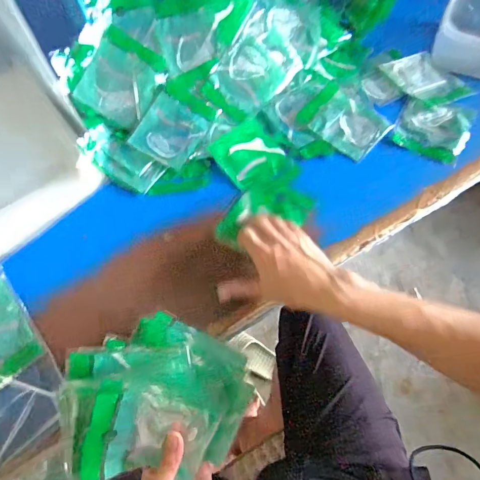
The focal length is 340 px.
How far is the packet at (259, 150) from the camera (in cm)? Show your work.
Edges: (241, 122), (290, 180)
Real span ≈ 12.3 cm
Span in pixels = √((290 - 241)² + (180 - 122)²) = 76 px
Depth = focal length · real span / span in pixels = 340 · 12.3 / 76 = 55.0 cm
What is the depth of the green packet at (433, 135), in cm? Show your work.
Edges: (397, 119), (468, 140)
Real span ≈ 12.4 cm
Span in pixels = √((468 - 397)² + (140 - 119)²) = 74 px
Depth = focal length · real span / span in pixels = 340 · 12.4 / 74 = 57.0 cm
